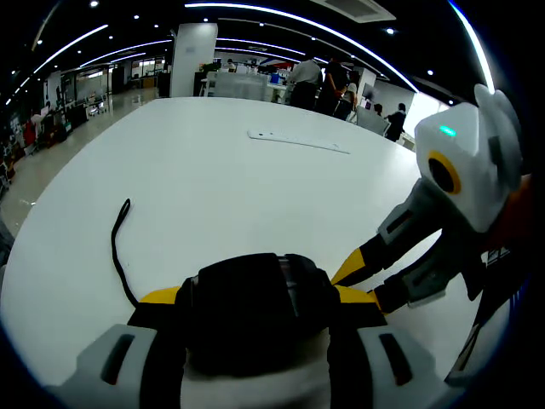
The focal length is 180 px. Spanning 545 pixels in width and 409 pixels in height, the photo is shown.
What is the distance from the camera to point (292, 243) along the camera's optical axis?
187 mm

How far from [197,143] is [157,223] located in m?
0.21

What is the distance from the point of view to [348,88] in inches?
88.32

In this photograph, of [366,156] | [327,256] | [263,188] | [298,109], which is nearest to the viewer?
[327,256]

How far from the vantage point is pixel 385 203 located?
30.0 cm

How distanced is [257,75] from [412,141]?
509.9cm

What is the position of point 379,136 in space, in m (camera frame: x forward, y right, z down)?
(1.025, 0.815, -0.507)

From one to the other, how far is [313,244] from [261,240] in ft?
0.19

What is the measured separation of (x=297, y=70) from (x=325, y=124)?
7.709 feet

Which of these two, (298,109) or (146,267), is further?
(298,109)

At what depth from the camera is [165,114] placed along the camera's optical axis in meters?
0.46

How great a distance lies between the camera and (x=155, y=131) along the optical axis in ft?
1.14

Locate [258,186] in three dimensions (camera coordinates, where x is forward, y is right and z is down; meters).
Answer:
(0.252, -0.010, -0.030)

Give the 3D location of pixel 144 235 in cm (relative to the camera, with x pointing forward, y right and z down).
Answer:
(15.2, -12.4, 2.9)

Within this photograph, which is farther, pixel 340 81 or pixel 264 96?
pixel 340 81

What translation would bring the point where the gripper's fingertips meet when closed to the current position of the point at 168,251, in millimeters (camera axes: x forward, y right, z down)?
(33, -95, -17)

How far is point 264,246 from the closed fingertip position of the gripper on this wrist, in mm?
65

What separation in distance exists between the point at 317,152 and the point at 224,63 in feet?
22.42

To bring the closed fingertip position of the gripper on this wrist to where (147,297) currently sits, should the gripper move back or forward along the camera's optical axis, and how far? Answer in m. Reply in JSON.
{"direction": "back", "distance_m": 0.038}

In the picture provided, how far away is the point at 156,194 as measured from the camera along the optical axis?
0.20m

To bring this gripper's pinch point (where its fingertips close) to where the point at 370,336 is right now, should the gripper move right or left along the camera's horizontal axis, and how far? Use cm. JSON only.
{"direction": "right", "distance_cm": 4.2}

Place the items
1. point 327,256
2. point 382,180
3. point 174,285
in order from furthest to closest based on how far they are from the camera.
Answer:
point 382,180 > point 327,256 > point 174,285

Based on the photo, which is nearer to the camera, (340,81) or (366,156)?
(366,156)

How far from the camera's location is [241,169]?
27.7cm

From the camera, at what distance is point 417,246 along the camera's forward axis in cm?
22.3

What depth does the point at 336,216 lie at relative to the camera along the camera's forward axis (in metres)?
0.24

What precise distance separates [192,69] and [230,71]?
1184mm
